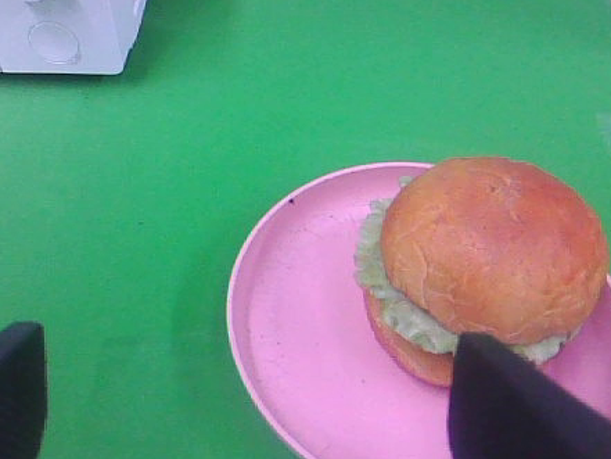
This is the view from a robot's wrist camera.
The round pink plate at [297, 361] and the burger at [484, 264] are 0.12m apart.
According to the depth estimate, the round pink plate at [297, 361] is 0.37m from the camera.
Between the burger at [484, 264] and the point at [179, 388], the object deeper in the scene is the point at [179, 388].
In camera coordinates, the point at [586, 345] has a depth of 0.37m.
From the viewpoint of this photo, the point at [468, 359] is 0.12m away.
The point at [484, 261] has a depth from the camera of 0.31m.
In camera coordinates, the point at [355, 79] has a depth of 0.52m.
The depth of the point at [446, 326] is 0.33m.
